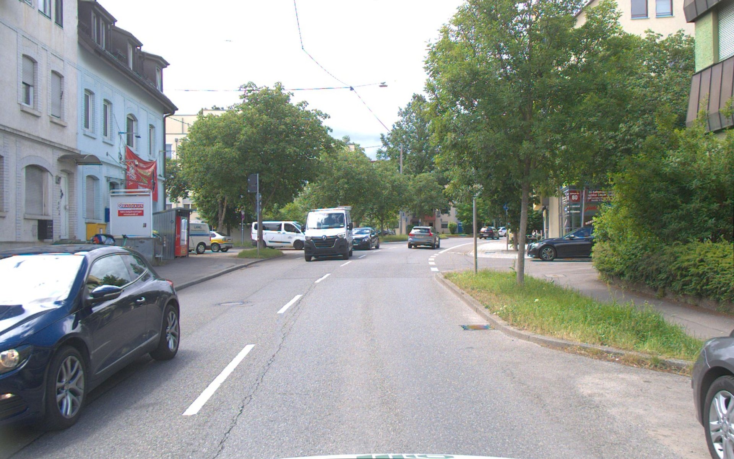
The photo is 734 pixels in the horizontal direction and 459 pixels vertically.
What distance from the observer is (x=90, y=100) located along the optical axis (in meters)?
23.4

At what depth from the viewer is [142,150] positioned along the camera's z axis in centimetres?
2845

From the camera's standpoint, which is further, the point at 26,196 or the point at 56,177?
the point at 56,177

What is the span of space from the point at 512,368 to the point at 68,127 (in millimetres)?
19386

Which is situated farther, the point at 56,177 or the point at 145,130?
the point at 145,130

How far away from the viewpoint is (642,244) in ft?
43.8

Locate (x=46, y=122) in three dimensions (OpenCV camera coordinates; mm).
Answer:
(-10437, -3151, 19706)

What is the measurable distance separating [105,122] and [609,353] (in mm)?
22222

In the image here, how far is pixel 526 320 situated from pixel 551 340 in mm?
1184

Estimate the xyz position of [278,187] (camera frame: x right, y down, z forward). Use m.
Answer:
(-5.90, -2.24, 38.39)

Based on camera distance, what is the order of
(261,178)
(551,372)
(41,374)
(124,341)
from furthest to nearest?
(261,178) → (551,372) → (124,341) → (41,374)

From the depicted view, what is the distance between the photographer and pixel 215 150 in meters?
31.2

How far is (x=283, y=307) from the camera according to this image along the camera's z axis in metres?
11.7

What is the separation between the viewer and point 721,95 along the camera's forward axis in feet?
47.7

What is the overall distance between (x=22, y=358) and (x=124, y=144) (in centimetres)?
2341

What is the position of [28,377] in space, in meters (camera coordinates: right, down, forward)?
(-2.62, 1.10, 4.69)

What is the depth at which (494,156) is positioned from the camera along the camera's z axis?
39.7ft

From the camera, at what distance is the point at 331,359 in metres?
6.95

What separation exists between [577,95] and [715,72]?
4988 mm

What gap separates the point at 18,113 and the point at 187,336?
13.6 metres

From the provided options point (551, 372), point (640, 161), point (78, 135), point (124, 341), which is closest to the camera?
point (124, 341)

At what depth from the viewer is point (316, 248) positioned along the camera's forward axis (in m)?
28.0

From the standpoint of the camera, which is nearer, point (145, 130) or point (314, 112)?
point (145, 130)
